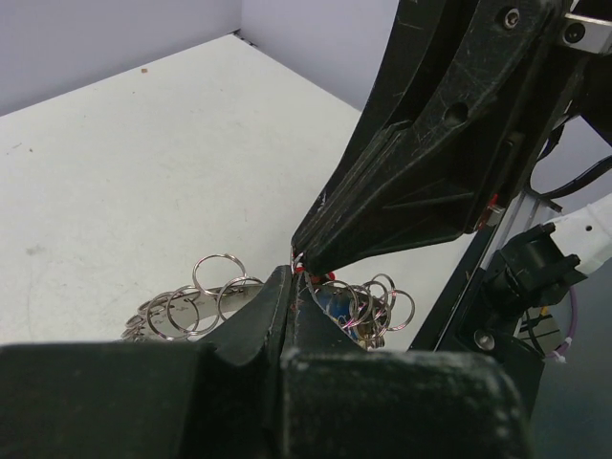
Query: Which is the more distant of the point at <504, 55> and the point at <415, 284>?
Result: the point at <415, 284>
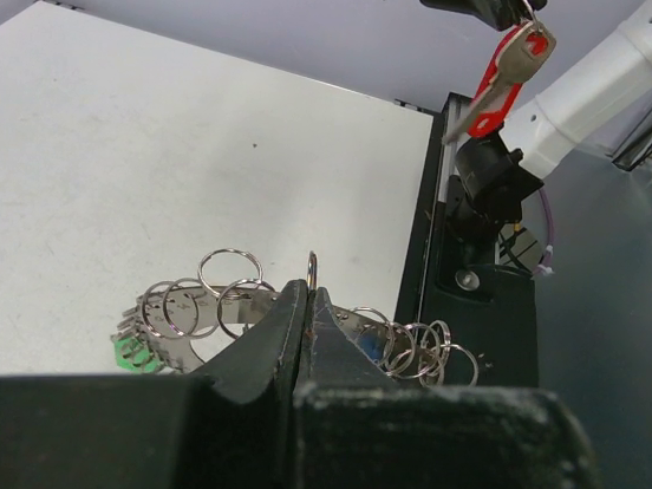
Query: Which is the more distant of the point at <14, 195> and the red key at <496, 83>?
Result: the point at <14, 195>
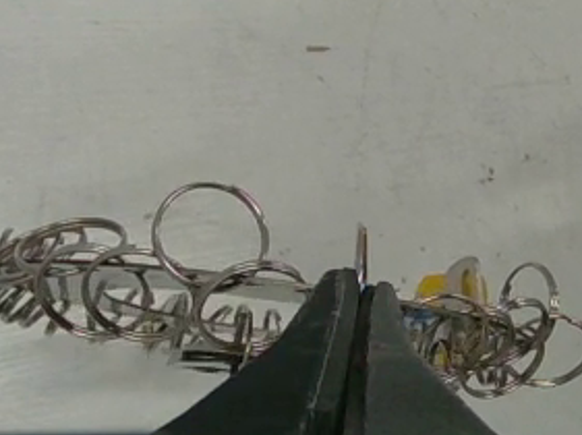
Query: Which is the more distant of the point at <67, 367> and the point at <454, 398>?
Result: the point at <67, 367>
